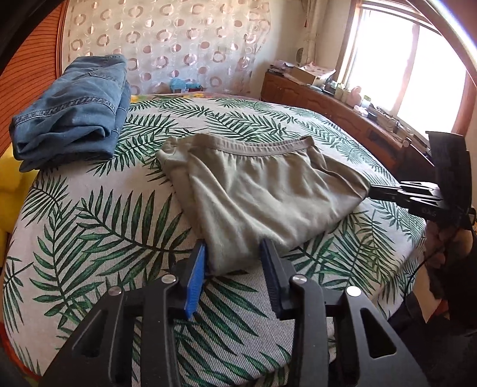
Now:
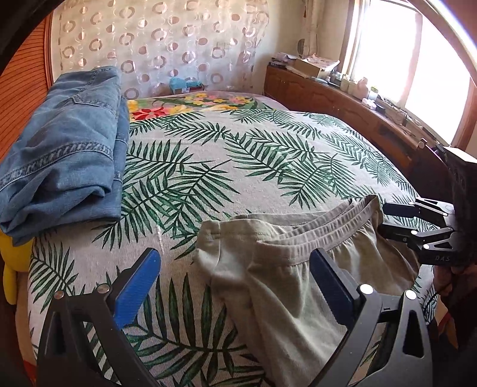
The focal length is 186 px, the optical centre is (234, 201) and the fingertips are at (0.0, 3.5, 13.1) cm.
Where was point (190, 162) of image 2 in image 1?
[175, 127]
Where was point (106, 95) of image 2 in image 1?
[115, 73]
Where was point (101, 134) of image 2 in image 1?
[109, 96]
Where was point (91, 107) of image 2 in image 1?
[104, 79]
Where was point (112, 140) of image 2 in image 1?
[116, 103]
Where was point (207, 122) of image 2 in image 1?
[195, 105]
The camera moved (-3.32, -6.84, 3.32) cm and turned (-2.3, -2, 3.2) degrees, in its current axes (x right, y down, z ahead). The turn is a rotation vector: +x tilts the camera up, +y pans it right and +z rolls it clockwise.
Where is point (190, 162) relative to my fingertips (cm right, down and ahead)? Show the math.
Same point in image 1: (175, 127)
Lens distortion: too large to triangulate
Estimated depth ~ 22.0 cm
Right of the camera ~ -5.3 cm
Down from the camera ~ -4.8 cm
From the fingertips = (right, down, depth) - fingertips = (-5.3, -4.8, 22.0) - (0.0, 3.5, 13.1) = (-5.3, -8.3, 8.9) cm
If I closed now, would that point be between the fingertips? no
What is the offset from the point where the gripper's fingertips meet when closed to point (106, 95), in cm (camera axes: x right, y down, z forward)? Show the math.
Same point in image 1: (115, 73)
Lens distortion: too large to triangulate
Estimated depth ~ 16.3 cm
Right of the camera ~ -16.1 cm
Down from the camera ~ -13.4 cm
From the fingertips = (right, down, depth) - fingertips = (-16.1, -13.4, 16.3) - (0.0, 3.5, 13.1) = (-16.1, -16.9, 3.2) cm
If I closed now, would that point be between the fingertips? no
